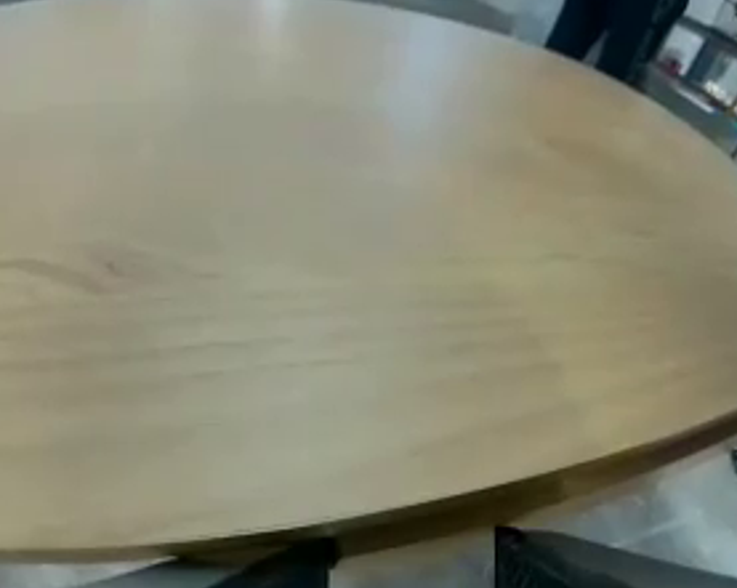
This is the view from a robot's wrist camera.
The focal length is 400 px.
Estimate the real-world distance between the spot at pixel (83, 102) and the spot at pixel (480, 1). (Unit: mm) A rough figure will do. Tell me briefly.

approx 3455 millimeters

closer one? the spot at pixel (83, 102) / the spot at pixel (589, 514)
Tell me briefly.

Closer: the spot at pixel (83, 102)

depth of the spot at pixel (251, 174)
(Unit: mm) A rough figure will do. Tell me briefly.

Somewhere near 117 millimeters.

Give an estimate of the distance between the spot at pixel (251, 174) and the spot at pixel (240, 91). (Unit: mm) A rough figure will do. Tell me briefly.

About 53 millimeters, straight-line.

Which is the far one, the spot at pixel (240, 91) or the spot at pixel (480, 1)? Tell me briefly.

I'd go with the spot at pixel (480, 1).

Tell me the distance from the camera to the spot at pixel (168, 445). (Unit: mm) A rough figure will do. Tell me briefly.

Around 65 millimeters.

